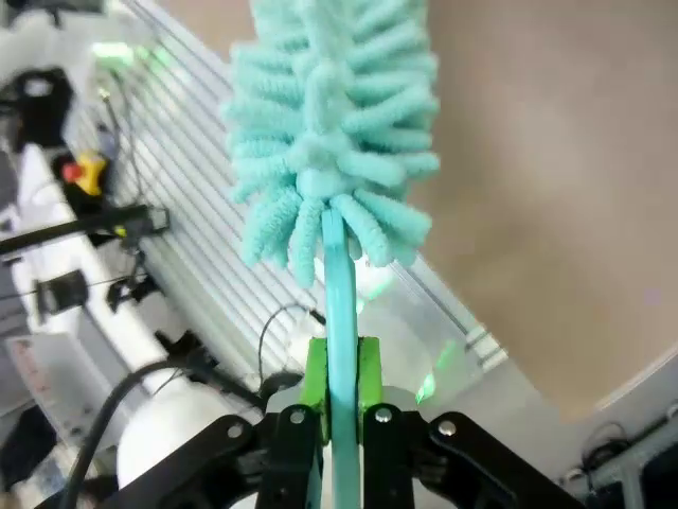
Prompt: Which is nearer in depth, pixel (222, 151) or pixel (586, 244)?
A) pixel (222, 151)
B) pixel (586, 244)
Response: B

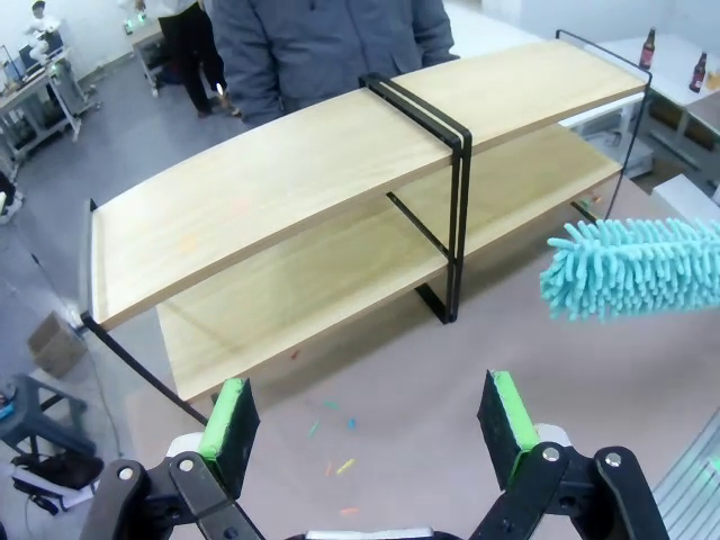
Prompt: Which is nearer in depth, pixel (33, 452) or pixel (146, 433)?
A) pixel (33, 452)
B) pixel (146, 433)
Response: B

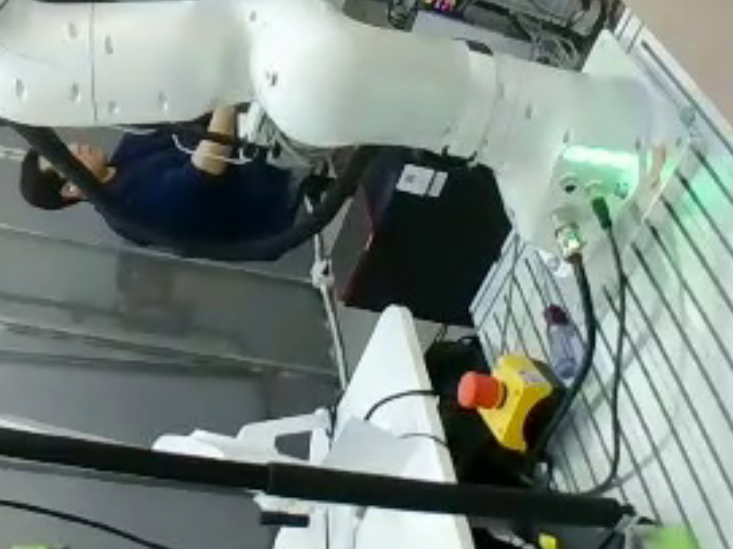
Prompt: Which is nearer in depth, pixel (481, 178) or pixel (381, 82)?
A) pixel (381, 82)
B) pixel (481, 178)
Response: A

